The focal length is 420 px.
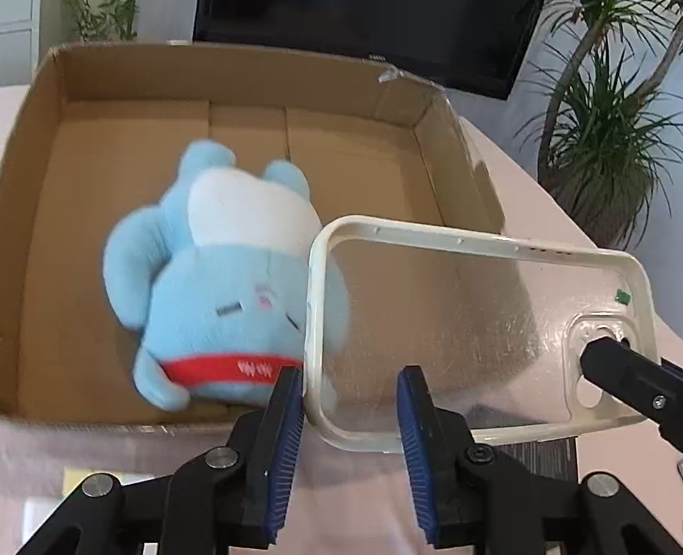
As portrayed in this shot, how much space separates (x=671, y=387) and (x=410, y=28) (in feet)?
3.975

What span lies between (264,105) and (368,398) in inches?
14.34

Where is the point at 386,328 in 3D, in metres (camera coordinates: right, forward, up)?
(0.017, 0.158, -0.019)

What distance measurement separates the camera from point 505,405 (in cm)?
15.5

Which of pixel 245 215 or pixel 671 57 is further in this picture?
pixel 671 57

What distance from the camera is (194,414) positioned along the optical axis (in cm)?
22.8

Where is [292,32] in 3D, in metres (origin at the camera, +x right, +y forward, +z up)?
(-0.135, 0.992, 0.661)

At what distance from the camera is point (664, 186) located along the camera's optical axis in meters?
1.212

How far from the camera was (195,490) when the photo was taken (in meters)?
0.068

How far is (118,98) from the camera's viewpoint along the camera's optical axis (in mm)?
358

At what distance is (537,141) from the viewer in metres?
1.441

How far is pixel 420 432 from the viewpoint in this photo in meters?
0.092

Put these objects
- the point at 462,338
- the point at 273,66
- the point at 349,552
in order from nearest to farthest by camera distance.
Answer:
the point at 462,338
the point at 349,552
the point at 273,66

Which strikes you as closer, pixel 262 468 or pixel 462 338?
pixel 262 468

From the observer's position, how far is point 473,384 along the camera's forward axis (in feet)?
0.513

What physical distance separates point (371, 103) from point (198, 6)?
799mm

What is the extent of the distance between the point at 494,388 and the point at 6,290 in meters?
0.308

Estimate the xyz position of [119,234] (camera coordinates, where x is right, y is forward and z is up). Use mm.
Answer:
(-140, 237, 26)

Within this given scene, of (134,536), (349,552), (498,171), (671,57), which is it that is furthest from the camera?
(671,57)

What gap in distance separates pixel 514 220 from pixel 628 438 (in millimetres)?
389

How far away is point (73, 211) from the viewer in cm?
29.6

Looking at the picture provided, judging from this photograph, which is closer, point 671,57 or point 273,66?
point 273,66

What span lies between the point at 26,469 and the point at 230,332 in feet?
0.612
